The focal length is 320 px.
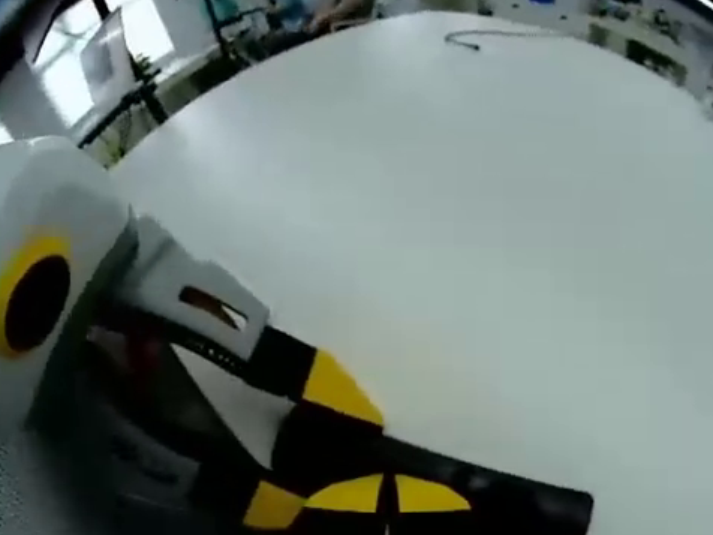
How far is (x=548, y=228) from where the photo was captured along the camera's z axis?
0.620ft

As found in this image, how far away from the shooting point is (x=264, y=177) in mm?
291

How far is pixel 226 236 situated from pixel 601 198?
31.0cm

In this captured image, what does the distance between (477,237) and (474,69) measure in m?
0.35

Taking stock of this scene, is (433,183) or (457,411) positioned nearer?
(457,411)

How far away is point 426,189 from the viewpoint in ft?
0.76

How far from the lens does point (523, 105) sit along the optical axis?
0.30 meters

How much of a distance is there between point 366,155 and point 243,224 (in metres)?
0.12

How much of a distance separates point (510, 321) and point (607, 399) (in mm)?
72

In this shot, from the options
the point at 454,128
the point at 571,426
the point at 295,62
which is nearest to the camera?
the point at 571,426

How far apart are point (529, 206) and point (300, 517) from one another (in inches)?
9.01

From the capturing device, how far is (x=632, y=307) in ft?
0.46

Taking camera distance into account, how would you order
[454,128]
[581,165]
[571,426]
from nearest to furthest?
1. [571,426]
2. [581,165]
3. [454,128]

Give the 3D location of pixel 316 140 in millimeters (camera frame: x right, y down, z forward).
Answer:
(-43, -135, 313)

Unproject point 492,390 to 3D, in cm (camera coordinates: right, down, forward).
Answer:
(6.7, 5.9, 13.8)

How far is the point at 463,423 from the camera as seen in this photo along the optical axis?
13.1cm

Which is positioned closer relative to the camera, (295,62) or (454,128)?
(454,128)

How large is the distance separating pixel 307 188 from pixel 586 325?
9.06 inches

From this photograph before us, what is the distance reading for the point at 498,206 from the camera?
20.8 centimetres

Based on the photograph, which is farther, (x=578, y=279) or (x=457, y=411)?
(x=578, y=279)

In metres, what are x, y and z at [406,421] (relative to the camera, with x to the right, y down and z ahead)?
(0.024, 0.074, 0.138)

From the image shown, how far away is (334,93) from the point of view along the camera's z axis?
390mm

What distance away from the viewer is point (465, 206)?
21.4 centimetres
